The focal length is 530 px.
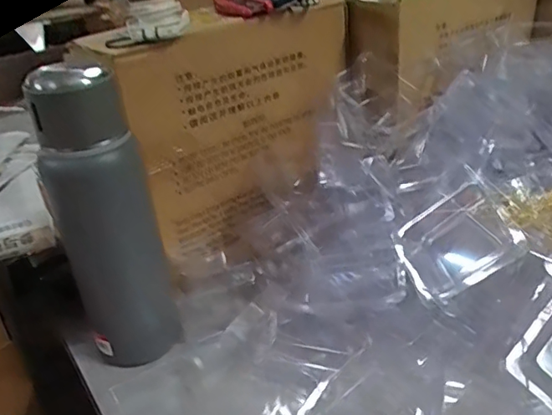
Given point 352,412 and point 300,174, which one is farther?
point 300,174

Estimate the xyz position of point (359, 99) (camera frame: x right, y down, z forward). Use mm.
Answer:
(91, -118, 575)

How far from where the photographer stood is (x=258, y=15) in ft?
1.701

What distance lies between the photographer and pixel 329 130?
534mm

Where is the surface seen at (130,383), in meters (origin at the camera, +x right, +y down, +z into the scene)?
(-0.135, 0.164, 0.490)

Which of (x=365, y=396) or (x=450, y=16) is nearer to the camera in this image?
(x=365, y=396)

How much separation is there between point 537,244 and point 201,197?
32.4 cm

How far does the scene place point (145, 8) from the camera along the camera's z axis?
0.453 meters

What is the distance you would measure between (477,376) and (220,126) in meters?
0.337

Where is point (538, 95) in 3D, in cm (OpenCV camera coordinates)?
(25.6, -10.9, 51.5)

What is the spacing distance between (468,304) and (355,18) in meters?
0.352

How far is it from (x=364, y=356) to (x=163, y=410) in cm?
17.9

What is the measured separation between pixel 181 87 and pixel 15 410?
0.415 m

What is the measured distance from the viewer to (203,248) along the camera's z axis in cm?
58.5

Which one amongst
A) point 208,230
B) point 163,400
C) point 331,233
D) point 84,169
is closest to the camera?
point 84,169

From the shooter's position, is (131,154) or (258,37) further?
(258,37)

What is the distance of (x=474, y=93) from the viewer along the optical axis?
1.789 ft

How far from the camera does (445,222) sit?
43.4 centimetres

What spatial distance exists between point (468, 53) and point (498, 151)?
16.7 centimetres

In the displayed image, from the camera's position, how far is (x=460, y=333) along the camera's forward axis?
0.428 meters

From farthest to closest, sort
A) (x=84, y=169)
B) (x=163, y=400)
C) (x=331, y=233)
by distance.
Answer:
(x=331, y=233)
(x=163, y=400)
(x=84, y=169)

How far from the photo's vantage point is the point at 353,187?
1.708ft

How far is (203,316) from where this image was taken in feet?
1.794
